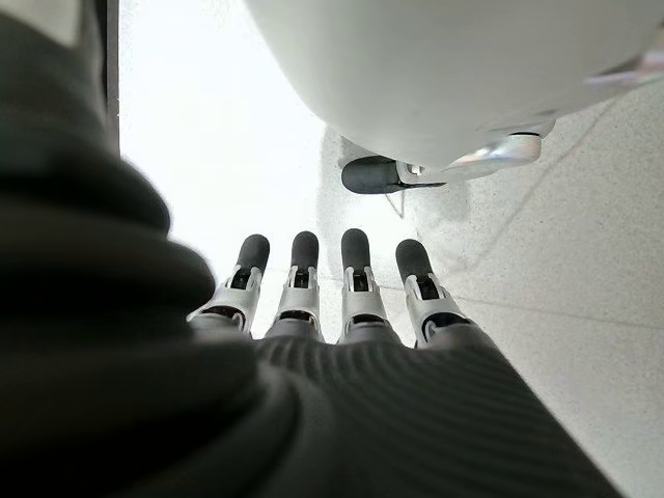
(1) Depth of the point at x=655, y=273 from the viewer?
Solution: Approx. 32.7 cm.
